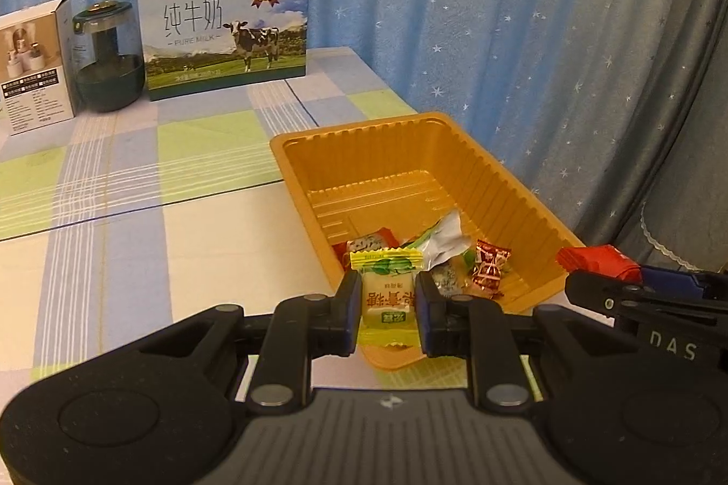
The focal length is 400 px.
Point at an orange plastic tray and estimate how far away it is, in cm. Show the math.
Pixel: (514, 186)
Opposite edges: (286, 187), (563, 224)
Apparent size = √((563 − 286)² + (224 − 187)²) = 279 px
Real size ≈ 25.3 cm
Distance from the camera = focal length × real size ÷ apparent size = 400 × 25.3 ÷ 279 = 36.3 cm
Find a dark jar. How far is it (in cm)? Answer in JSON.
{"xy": [107, 56], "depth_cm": 49.2}
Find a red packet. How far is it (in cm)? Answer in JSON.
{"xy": [595, 259], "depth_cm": 18.8}
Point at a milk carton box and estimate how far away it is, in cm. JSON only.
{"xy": [223, 24], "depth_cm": 55.4}
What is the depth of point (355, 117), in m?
0.581
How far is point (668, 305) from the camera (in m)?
0.124
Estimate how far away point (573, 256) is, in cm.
19.8
